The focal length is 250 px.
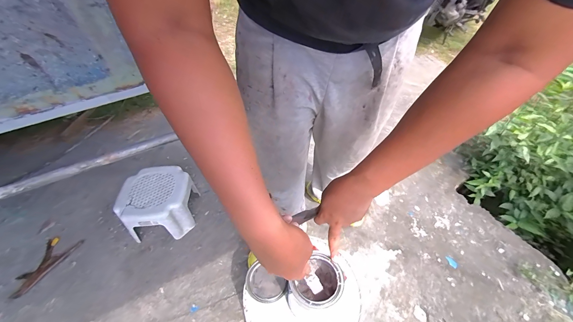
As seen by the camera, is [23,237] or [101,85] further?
[23,237]

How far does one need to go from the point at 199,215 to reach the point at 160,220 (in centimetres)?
19.7

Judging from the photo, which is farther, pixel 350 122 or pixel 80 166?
pixel 80 166

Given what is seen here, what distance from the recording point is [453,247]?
3.315 ft

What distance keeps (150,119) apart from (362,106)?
154.0cm

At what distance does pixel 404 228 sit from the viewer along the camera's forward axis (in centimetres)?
108.4

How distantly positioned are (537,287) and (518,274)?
0.059m

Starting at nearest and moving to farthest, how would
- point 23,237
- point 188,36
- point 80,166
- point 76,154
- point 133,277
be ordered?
point 188,36, point 80,166, point 133,277, point 23,237, point 76,154

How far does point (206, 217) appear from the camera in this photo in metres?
1.114

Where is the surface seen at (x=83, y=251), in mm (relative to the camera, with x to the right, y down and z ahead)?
(-816, 365, 995)

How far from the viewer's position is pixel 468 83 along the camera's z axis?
27.4cm

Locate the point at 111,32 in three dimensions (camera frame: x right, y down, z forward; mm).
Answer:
(-377, -276, 532)

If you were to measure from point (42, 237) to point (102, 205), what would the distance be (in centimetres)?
23.8

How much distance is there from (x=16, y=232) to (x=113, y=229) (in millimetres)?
432

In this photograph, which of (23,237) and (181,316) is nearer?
(181,316)

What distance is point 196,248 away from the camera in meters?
1.007

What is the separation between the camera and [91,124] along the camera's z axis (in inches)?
62.12

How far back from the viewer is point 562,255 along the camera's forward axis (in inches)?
66.02

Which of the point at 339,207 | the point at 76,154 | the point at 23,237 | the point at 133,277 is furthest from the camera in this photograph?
the point at 76,154

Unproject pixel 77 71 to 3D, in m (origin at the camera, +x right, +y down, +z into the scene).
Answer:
(-0.470, -0.200, 0.555)

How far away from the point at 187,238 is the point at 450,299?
1.023m

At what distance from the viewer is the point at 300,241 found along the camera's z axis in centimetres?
32.1

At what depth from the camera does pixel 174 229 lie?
39.40 inches
